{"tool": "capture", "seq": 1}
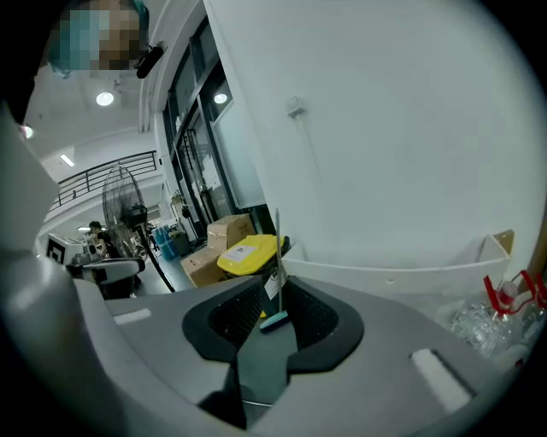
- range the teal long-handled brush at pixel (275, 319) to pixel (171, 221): 174 inches
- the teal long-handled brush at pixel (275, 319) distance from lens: 28 inches
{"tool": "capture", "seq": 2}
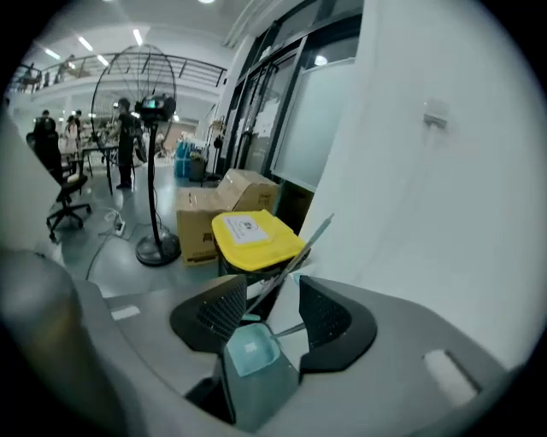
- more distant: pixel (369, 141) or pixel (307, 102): Pixel (307, 102)
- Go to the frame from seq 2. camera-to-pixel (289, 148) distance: 48 inches
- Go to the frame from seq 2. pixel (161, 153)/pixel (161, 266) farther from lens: Pixel (161, 153)
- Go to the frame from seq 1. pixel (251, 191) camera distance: 58 inches
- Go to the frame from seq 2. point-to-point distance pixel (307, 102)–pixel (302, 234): 49 inches
